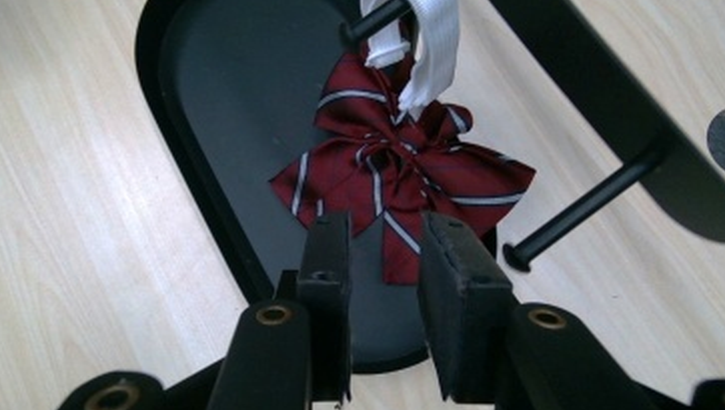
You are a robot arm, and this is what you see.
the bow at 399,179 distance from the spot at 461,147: 0.045 metres.
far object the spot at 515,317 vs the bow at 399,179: The bow at 399,179.
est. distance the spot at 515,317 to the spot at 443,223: 0.031 metres.
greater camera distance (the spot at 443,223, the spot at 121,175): The spot at 121,175.
